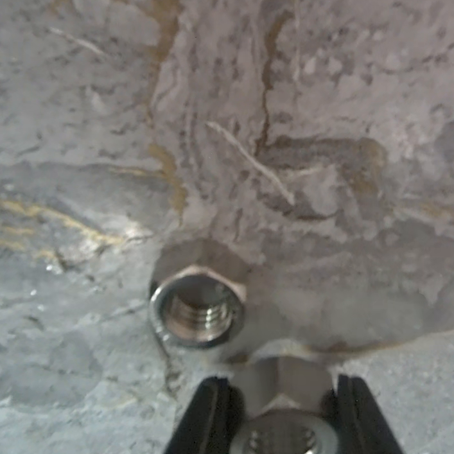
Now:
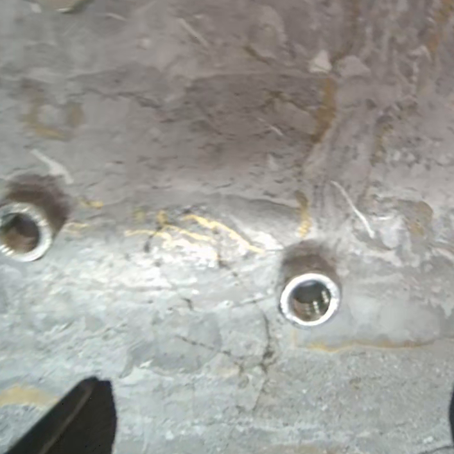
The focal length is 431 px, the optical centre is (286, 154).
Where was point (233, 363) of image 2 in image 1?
[125, 390]
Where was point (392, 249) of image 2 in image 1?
[329, 217]
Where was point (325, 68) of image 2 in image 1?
out of view
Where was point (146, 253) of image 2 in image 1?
out of view
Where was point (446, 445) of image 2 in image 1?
out of view
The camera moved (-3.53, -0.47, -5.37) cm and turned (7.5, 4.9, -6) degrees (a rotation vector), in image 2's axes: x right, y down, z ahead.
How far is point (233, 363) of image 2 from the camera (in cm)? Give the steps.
Same point in image 1: (125, 390)
Lens distortion: small, but non-square pixels can throw off triangulation
Depth by eye ≈ 14.6 cm
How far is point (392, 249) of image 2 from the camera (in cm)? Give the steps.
Same point in image 1: (329, 217)
Lens distortion: small, but non-square pixels can throw off triangulation
Depth by eye ≈ 14.1 cm
